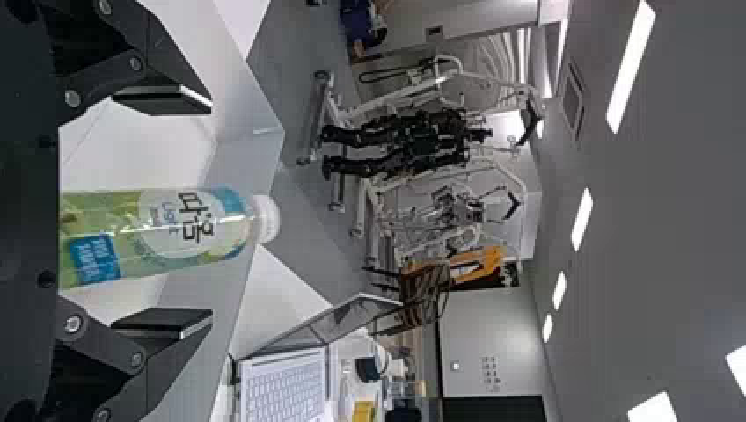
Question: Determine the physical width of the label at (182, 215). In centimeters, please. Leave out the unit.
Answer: 4.3

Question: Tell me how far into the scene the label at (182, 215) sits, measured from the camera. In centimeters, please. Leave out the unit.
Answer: 22.3

